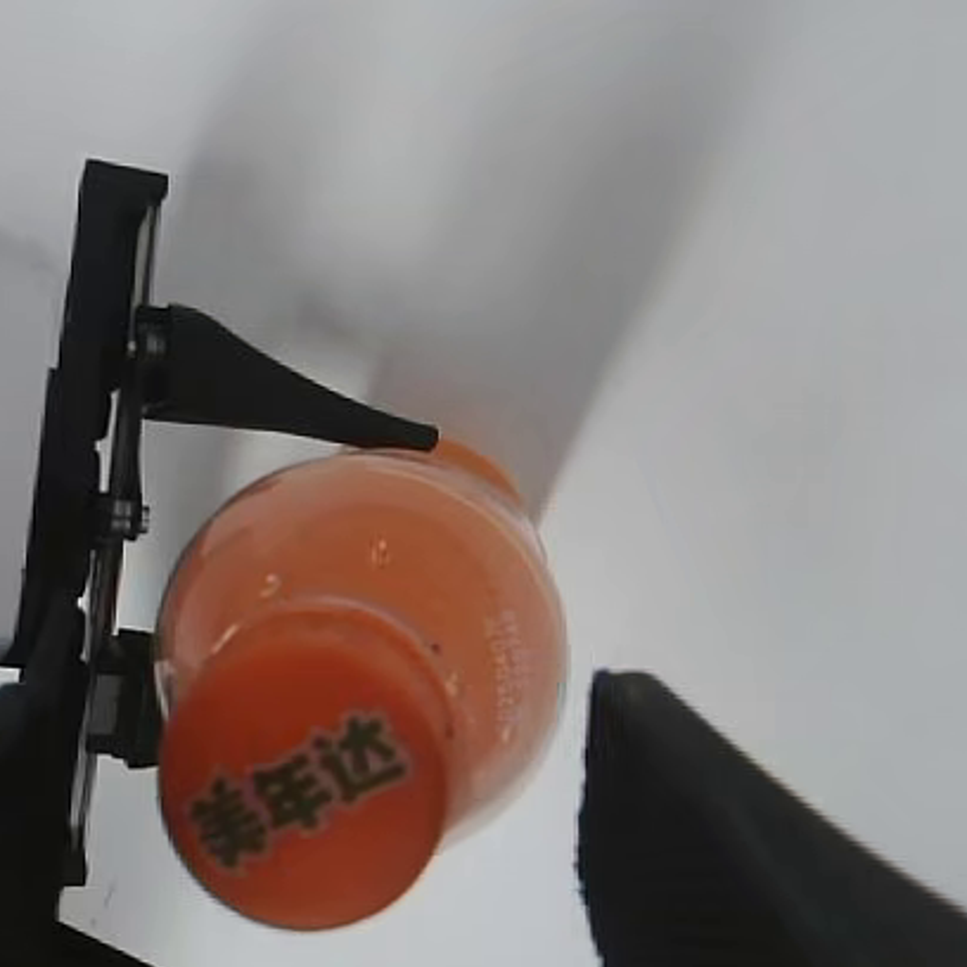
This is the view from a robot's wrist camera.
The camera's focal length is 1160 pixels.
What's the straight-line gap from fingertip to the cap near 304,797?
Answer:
0.9 cm.
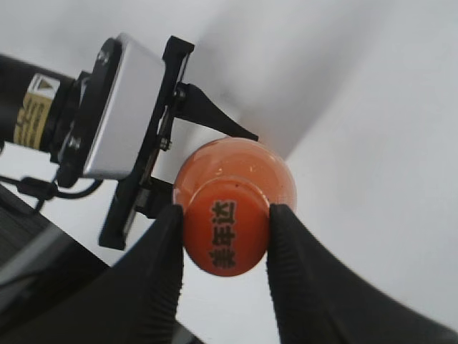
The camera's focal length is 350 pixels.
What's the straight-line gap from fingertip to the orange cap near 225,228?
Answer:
1.2 cm.
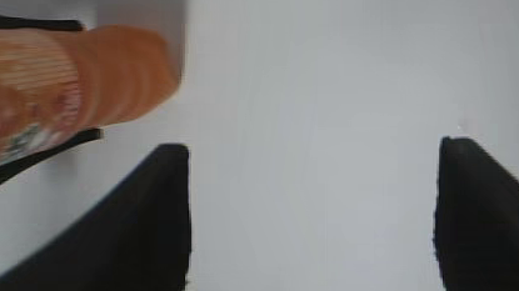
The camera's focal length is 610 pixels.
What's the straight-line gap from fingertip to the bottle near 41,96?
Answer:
18.5 cm.
